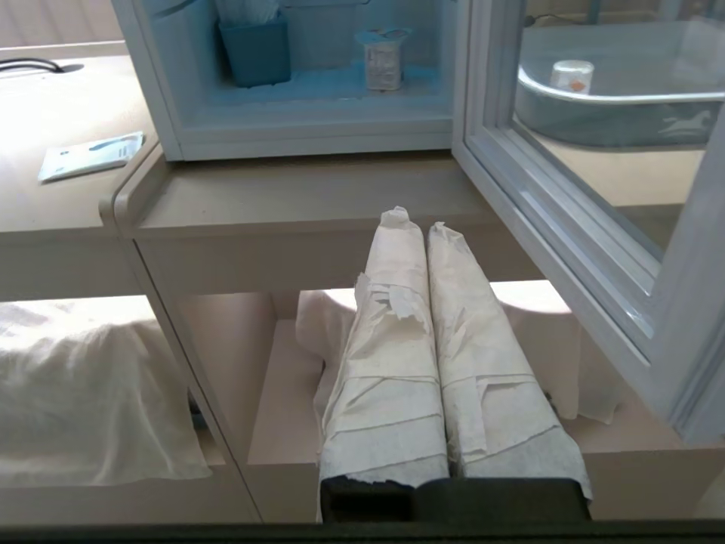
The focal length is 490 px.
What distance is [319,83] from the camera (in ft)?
2.156

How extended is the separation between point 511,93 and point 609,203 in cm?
16.4

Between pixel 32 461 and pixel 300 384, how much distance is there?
0.476 m

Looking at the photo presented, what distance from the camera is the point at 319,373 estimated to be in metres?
0.966

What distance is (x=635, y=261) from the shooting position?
31.0 centimetres

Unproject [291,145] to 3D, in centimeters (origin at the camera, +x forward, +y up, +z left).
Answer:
(58.4, 14.8, 8.4)

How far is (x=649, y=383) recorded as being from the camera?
27.5 cm

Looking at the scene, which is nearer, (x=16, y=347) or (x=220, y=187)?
(x=220, y=187)

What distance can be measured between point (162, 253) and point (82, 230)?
3.17 inches

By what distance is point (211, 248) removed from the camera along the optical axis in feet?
1.771

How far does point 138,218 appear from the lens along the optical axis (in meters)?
0.530

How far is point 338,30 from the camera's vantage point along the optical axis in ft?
2.300

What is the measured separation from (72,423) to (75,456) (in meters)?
0.061

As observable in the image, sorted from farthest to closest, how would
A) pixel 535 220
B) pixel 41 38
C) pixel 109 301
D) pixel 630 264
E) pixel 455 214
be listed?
pixel 41 38
pixel 109 301
pixel 455 214
pixel 535 220
pixel 630 264

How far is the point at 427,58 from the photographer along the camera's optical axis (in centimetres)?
69.1

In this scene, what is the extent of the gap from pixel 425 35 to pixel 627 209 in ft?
1.517

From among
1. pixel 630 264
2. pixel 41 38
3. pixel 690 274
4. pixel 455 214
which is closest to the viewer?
pixel 690 274

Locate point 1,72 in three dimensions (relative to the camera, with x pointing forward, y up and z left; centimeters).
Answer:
(102.1, 40.4, 73.0)

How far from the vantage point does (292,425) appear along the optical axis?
2.937ft

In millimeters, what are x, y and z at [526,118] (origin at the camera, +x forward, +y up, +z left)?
(457, 144, -154)

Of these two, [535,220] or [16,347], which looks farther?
[16,347]

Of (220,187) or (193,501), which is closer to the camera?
(220,187)

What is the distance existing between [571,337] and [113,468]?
78.8cm
